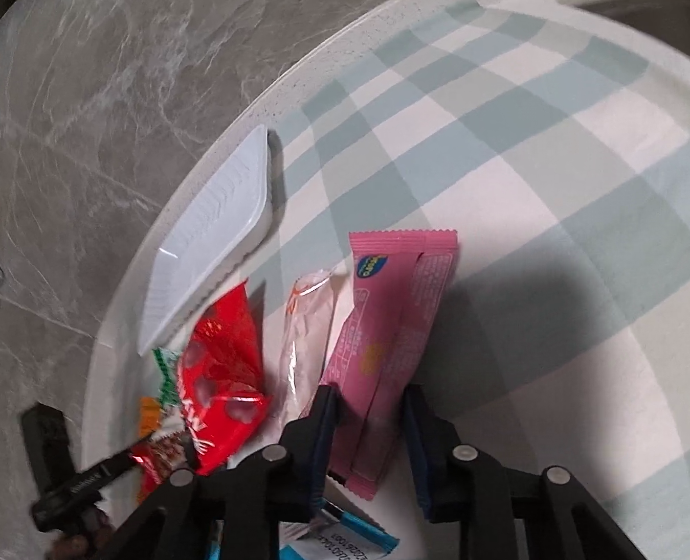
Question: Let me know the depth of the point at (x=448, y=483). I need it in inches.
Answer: 2.5

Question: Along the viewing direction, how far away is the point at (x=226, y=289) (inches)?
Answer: 10.8

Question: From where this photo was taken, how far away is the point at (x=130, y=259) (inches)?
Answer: 18.5

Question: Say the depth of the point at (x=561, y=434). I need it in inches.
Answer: 3.1

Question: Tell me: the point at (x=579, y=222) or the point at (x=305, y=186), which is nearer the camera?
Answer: point at (x=579, y=222)

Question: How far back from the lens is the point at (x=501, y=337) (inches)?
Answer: 4.3

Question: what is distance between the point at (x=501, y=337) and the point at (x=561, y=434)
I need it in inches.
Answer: 1.8

